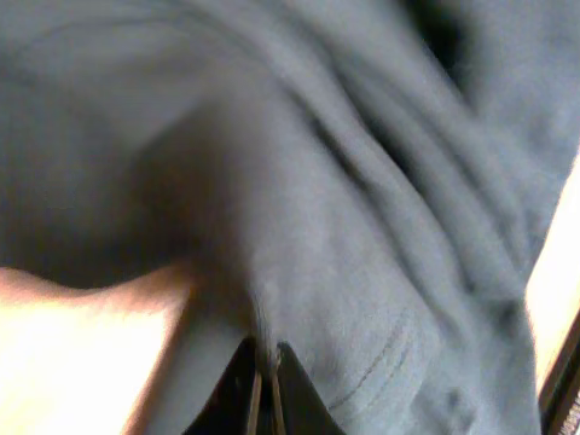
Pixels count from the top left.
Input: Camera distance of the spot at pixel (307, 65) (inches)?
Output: 6.2
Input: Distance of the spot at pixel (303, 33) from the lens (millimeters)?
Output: 154
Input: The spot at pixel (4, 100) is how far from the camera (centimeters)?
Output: 11.4
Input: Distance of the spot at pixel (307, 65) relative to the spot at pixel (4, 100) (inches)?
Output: 4.2
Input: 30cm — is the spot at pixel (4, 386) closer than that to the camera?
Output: Yes
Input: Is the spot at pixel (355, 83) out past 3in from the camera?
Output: Yes
